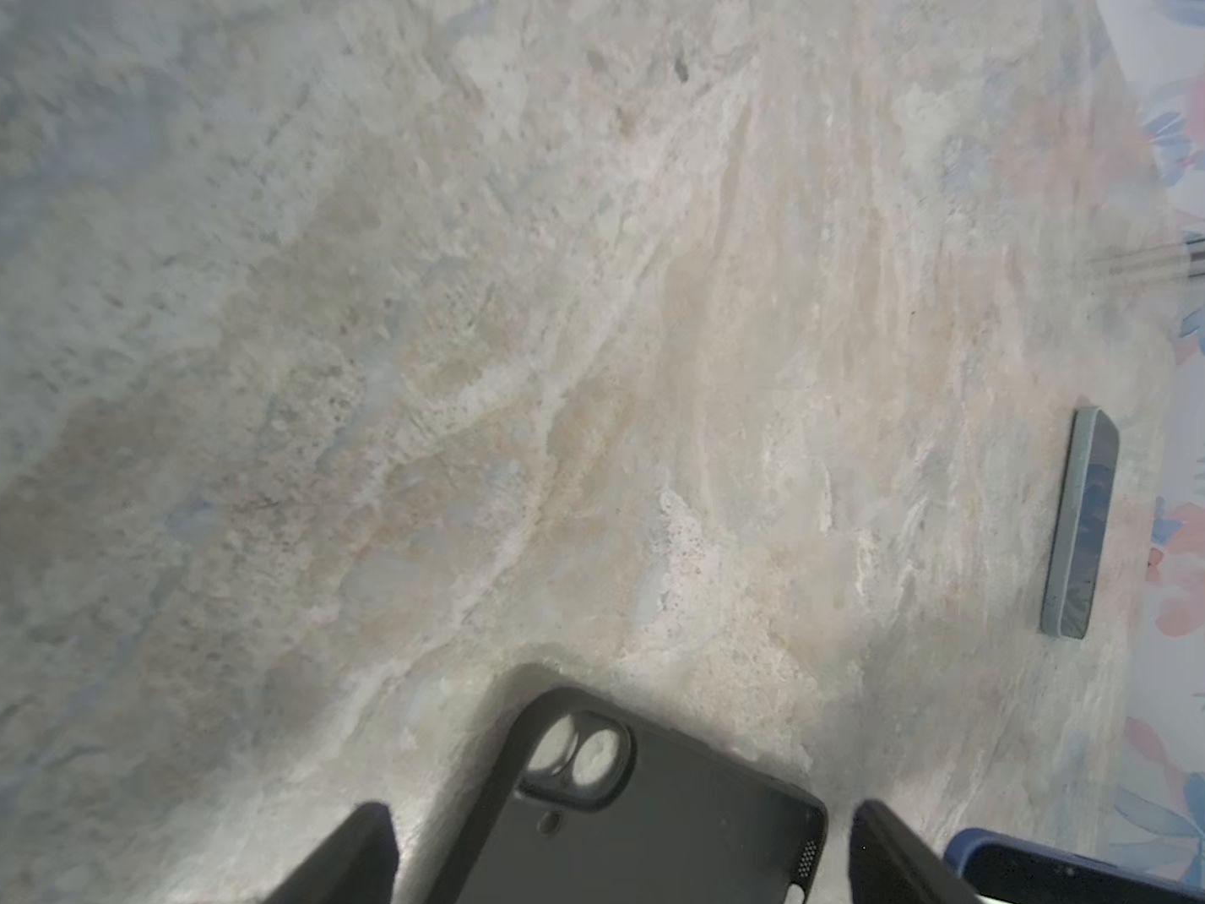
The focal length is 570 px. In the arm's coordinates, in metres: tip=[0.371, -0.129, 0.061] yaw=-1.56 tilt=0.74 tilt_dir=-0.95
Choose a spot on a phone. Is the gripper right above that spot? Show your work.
Phone: at (1124, 900)
Spot straight below the gripper: (487, 724)
Error right in the picture ~ 0.191 m
Error up in the picture ~ -0.080 m
Picture right, in the arm's axes = (cos(yaw), sin(yaw)) = (cos(-1.56), sin(-1.56)) = (0.011, -1.000)
Picture up, in the arm's axes = (-sin(yaw), cos(yaw)) = (1.000, 0.011)
Move = error right * picture right + error up * picture up = 0.191 * (0.011, -1.000) + (-0.080) * (1.000, 0.011) = (-0.078, -0.192) m
Target = tip + move = (0.371, -0.129) + (-0.078, -0.192) = (0.293, -0.321) m
Distance to move = sqrt((-0.078)**2 + (-0.192)**2) = 0.207 m
Lined up (within 0.02 m)? 0.207 >= 0.02, so no
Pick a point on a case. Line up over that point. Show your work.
Case: at (616, 872)
Spot straight below the gripper: (487, 724)
Error right in the picture ~ 0.038 m
Error up in the picture ~ -0.051 m
Picture right, in the arm's axes = (cos(yaw), sin(yaw)) = (cos(-1.56), sin(-1.56)) = (0.011, -1.000)
Picture up, in the arm's axes = (-sin(yaw), cos(yaw)) = (1.000, 0.011)
Move = error right * picture right + error up * picture up = 0.038 * (0.011, -1.000) + (-0.051) * (1.000, 0.011) = (-0.051, -0.039) m
Target = tip + move = (0.371, -0.129) + (-0.051, -0.039) = (0.320, -0.168) m
Distance to move = sqrt((-0.051)**2 + (-0.039)**2) = 0.064 m
Lined up before the move (within 0.02 m)? 0.064 >= 0.02, so no
